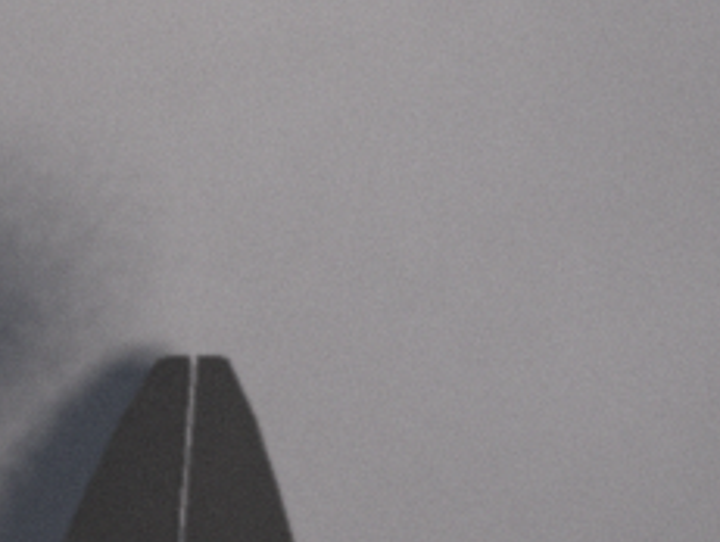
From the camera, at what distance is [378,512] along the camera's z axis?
179 mm

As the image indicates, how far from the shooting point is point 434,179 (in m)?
0.16

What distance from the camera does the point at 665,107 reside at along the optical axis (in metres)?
0.17

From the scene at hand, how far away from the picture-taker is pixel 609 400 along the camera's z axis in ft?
0.62

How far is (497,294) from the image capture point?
6.82 inches

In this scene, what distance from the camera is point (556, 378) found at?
18.3 cm

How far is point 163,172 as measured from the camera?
0.15 metres

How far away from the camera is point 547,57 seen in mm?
162

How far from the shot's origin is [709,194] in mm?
182
